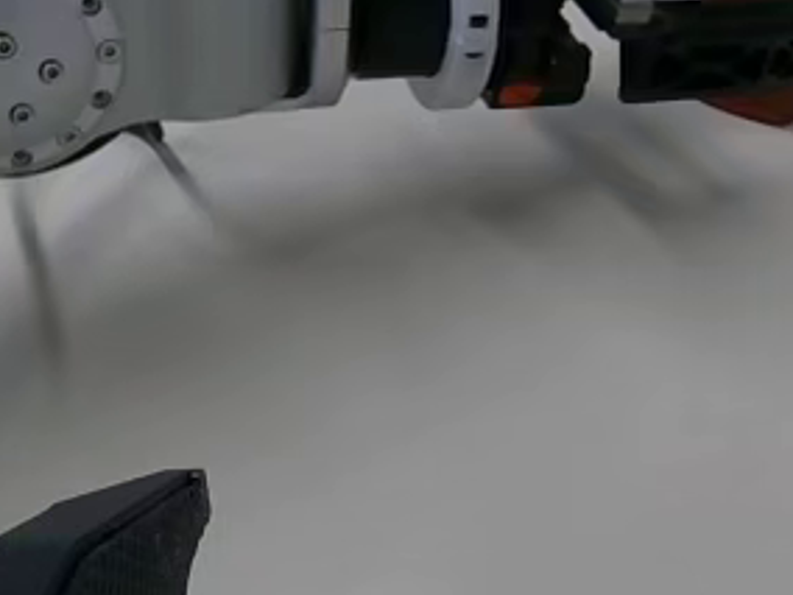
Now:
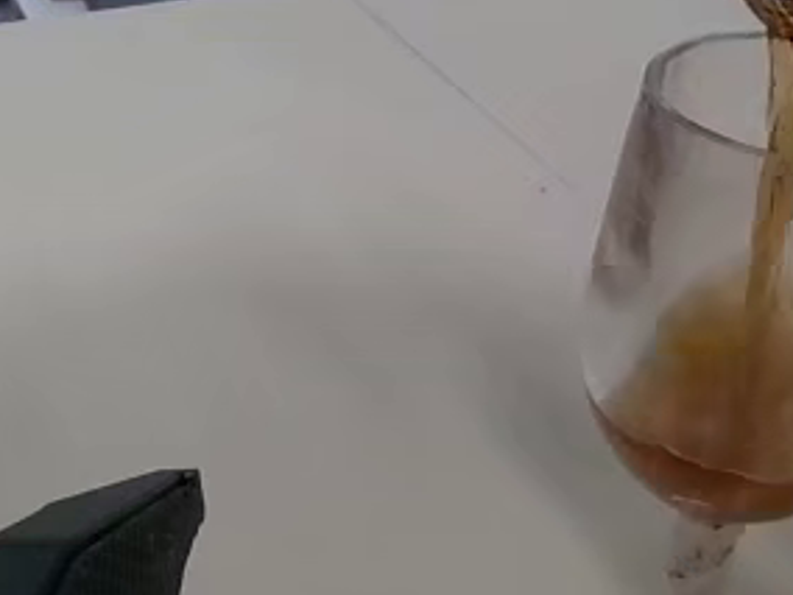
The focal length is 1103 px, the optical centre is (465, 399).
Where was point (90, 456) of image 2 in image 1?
[290, 298]
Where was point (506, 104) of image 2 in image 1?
out of view
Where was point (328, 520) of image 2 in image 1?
[596, 354]
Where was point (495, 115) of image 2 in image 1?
out of view
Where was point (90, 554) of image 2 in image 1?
on the gripper
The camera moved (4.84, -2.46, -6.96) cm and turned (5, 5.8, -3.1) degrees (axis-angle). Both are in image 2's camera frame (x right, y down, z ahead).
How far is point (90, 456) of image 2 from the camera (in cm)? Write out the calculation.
Match in image 1: (290, 298)
Lens distortion: small
With the camera's turn undone = (290, 298) rotated by (-5, -5.8, 3.1) degrees = (178, 381)
Disparity in x = 178 - 90 = 88 px
Pixels from centre = 178 - 465 = -287 px
Depth = (focal length * move right - pixels from centre * move ahead) / disparity = (1103 * 4.84 - (-287) * (-6.96)) / 88 = (5338.52 - 1997.52) / 88 = 3341 / 88 = 38.0 cm
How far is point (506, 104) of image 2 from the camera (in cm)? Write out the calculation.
Match in image 1: out of view, so can't triangulate
Depth by eye ~ 60.7 cm
